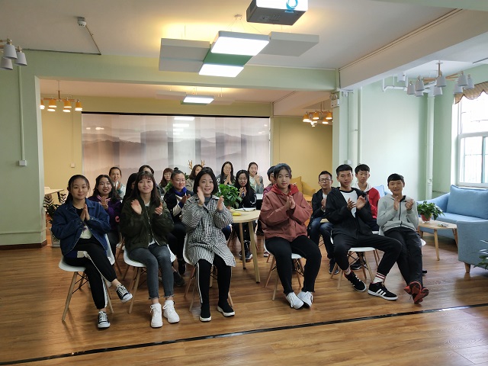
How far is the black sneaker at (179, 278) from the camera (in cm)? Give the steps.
Edges: (176, 270), (178, 286)
True size across the view: about 17.9 cm
Size in pixels = sqrt((178 - 176)^2 + (286 - 270)^2) = 16 px
Focal length: about 420 px
Depth = focal length * true size / size in pixels = 420 * 17.9 / 16 = 469.9 cm
